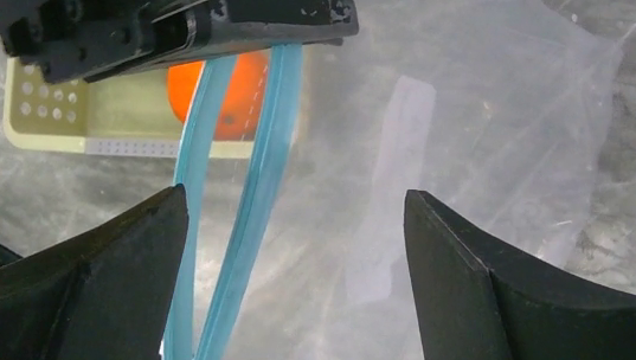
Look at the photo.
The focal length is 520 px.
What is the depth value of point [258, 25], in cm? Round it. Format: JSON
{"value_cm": 12}
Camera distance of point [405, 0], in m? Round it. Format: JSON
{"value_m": 0.38}
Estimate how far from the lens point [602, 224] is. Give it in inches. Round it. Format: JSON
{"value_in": 14}
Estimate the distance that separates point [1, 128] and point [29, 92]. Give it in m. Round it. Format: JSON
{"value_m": 0.11}
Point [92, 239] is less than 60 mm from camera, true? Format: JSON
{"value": false}
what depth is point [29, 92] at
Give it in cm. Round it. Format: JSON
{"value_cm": 36}
